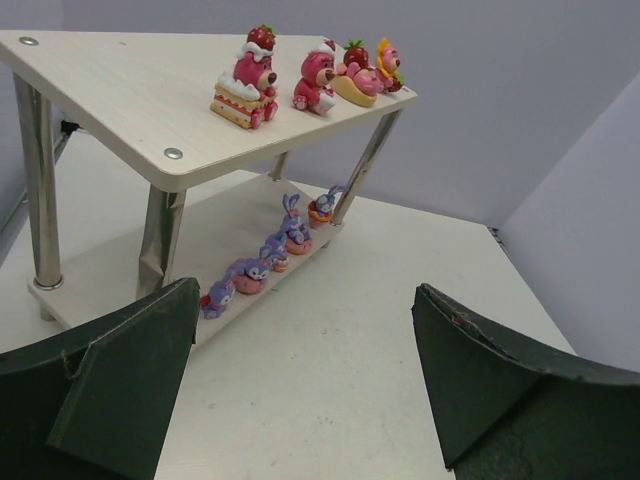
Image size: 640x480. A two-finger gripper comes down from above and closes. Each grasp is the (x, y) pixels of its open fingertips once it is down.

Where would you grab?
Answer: [[207, 282], [235, 314]]

